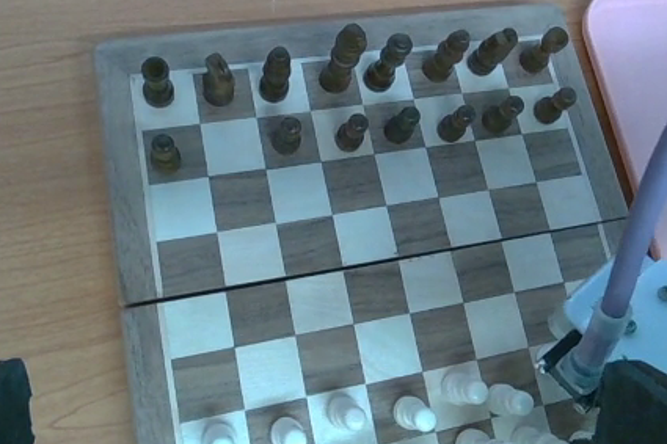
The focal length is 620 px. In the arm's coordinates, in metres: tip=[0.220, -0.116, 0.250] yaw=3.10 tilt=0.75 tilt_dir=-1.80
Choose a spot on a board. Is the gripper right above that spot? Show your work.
Board: at (286, 281)
Going straight down, the gripper lands at: (236, 376)
Gap right in the image ≈ 0.023 m
Gap up in the image ≈ 0.047 m
Image right, in the arm's axes = (cos(yaw), sin(yaw)) = (cos(3.10), sin(3.10)) = (-0.999, 0.042)
Image up, in the arm's axes = (-sin(yaw), cos(yaw)) = (-0.042, -0.999)
Move = gap right * image right + gap up * image up = 0.023 * (-0.999, 0.042) + 0.047 * (-0.042, -0.999) = (-0.025, -0.046) m
Goal = tip + move = (0.220, -0.116) + (-0.025, -0.046) = (0.195, -0.162) m
Length of the move = sqrt((-0.025)^2 + (-0.046)^2) = 0.052 m
Lined up (within 0.02 m)? 0.052 >= 0.02, so no
